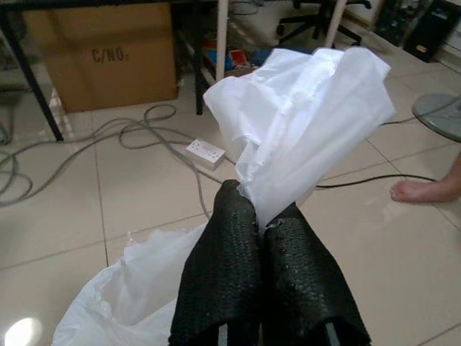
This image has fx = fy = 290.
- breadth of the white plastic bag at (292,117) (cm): 4.9
